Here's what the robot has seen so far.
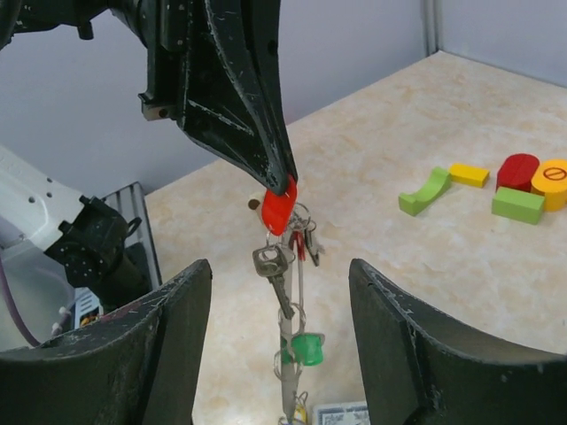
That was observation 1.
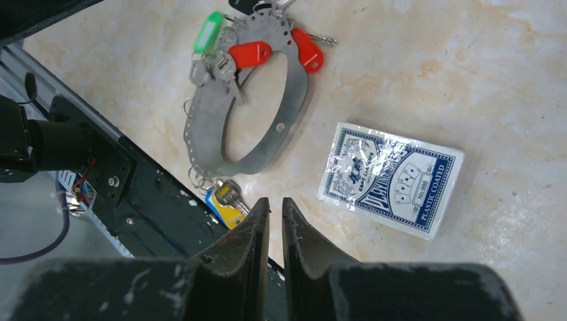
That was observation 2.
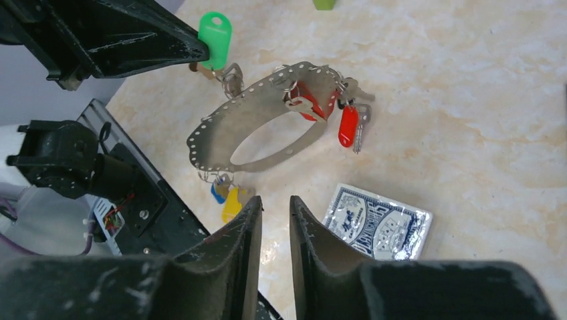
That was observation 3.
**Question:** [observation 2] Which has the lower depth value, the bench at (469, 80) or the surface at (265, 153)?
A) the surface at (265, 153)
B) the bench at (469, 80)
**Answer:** B

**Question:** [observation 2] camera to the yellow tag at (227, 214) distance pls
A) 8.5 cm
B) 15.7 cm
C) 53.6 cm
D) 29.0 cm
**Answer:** D

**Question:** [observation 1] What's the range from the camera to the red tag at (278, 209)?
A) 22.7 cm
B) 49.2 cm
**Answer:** A

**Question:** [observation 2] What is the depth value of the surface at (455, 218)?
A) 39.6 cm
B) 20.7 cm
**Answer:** B

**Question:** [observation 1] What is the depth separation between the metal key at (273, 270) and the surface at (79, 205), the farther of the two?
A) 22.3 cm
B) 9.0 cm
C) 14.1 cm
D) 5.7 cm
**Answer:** A

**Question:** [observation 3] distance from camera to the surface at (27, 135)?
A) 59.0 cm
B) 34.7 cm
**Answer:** B

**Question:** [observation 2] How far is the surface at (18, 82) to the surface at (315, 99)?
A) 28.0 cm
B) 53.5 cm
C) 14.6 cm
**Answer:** B

